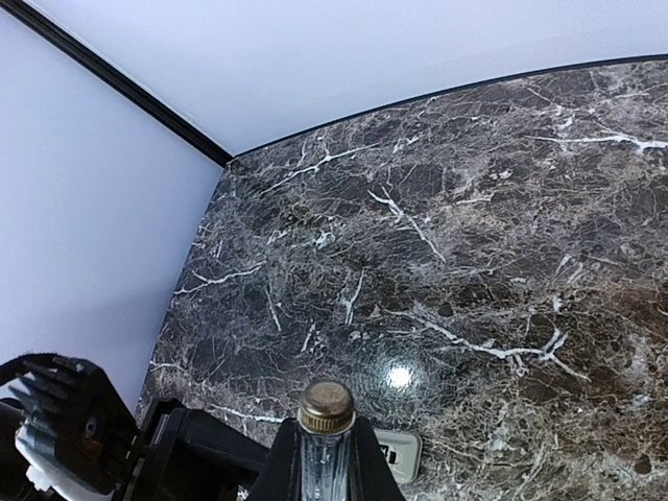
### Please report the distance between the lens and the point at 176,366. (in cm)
It's roughly 60.7 centimeters from the lens.

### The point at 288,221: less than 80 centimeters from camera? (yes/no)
Yes.

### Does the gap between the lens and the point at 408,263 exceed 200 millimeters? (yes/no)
Yes.

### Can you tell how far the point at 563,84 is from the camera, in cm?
Somewhere near 36.3 centimeters.

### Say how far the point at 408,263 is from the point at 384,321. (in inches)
About 2.9 inches apart.

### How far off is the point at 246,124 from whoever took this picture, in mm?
749 millimeters or so.

